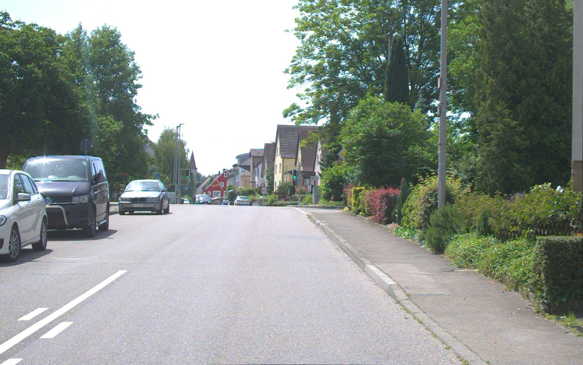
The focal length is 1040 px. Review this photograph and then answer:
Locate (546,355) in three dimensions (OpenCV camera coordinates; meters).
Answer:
(2.10, 1.44, 8.52)

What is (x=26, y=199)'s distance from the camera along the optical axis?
59.1 ft

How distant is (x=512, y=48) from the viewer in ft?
146

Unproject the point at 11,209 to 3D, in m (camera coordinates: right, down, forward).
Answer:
(-4.63, 0.51, 17.29)

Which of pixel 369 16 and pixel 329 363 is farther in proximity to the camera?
pixel 369 16

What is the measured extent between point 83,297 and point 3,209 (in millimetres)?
5377

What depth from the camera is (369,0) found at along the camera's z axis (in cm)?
6219

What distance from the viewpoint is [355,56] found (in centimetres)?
6404

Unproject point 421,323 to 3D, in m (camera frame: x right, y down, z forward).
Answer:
(1.34, 1.46, 10.60)

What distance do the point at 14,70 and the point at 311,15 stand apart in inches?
772

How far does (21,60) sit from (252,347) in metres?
46.2

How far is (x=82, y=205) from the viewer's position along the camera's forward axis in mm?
23762

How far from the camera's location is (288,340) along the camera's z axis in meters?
9.31

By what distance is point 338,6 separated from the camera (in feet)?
215

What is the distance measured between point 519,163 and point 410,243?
21971 mm

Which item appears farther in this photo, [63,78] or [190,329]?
[63,78]

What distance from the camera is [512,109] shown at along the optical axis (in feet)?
144

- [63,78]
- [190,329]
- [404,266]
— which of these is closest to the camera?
[190,329]

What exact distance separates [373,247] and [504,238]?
15.7 feet

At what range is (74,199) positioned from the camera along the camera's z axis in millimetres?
23766

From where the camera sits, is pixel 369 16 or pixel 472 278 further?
pixel 369 16

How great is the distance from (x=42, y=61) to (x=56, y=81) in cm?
185

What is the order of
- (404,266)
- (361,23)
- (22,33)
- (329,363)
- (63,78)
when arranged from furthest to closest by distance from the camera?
(361,23)
(22,33)
(63,78)
(404,266)
(329,363)
